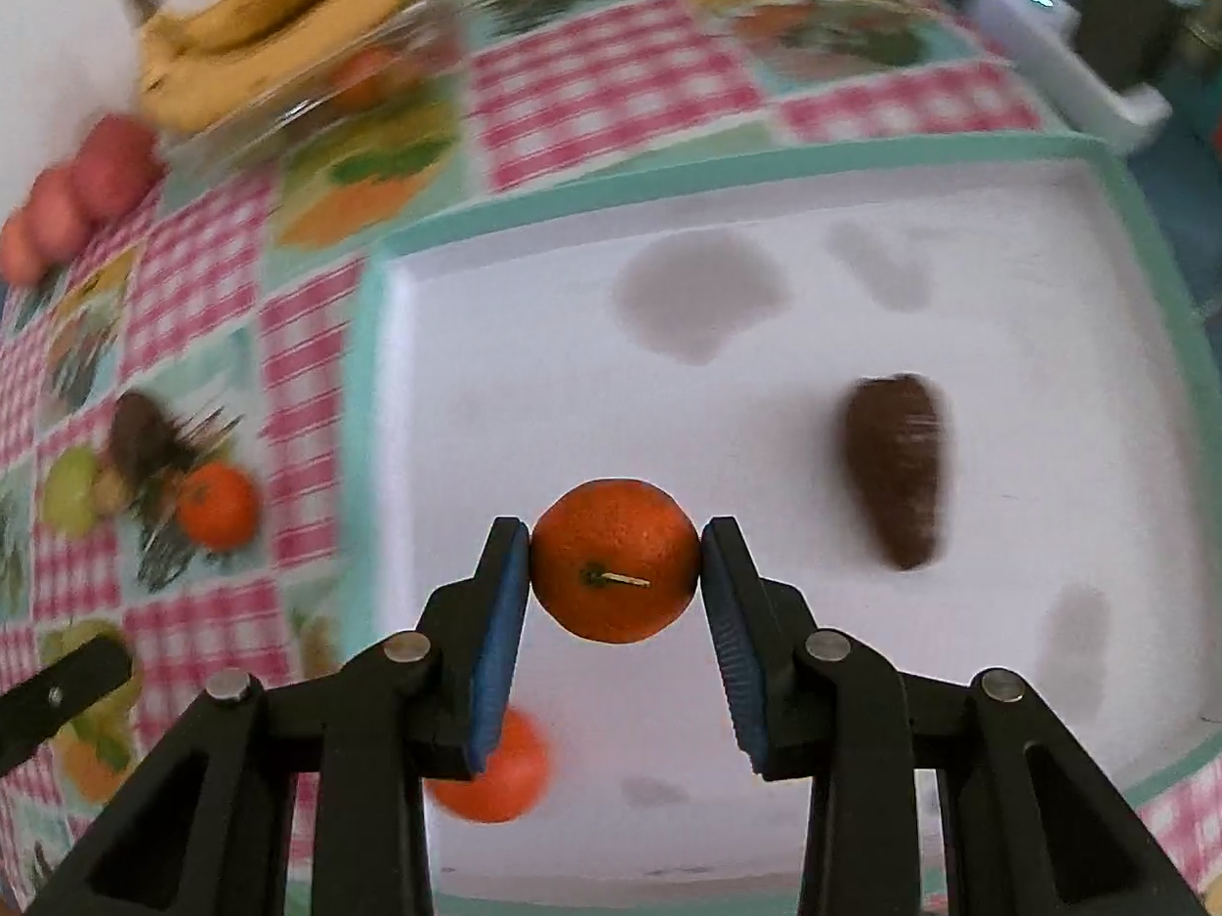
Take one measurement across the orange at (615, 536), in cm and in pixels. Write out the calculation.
Actual span ≈ 3.4 cm
Opposite edges: (615, 479), (615, 643)
Apparent span = 643 - 479 = 164 px
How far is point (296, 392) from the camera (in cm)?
23.5
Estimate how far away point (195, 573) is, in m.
0.214
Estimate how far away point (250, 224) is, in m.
0.279
